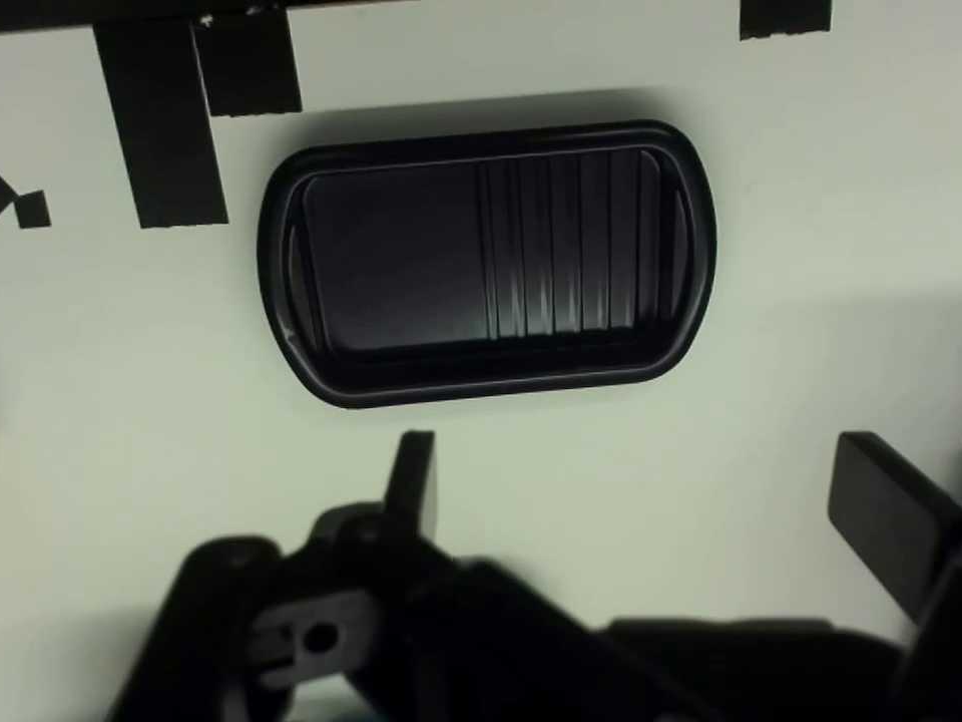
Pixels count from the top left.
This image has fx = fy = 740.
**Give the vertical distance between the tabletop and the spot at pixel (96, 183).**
0.0 cm

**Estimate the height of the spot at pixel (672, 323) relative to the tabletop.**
1.8 cm

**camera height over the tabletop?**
43.1 cm

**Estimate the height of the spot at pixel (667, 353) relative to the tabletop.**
2.5 cm

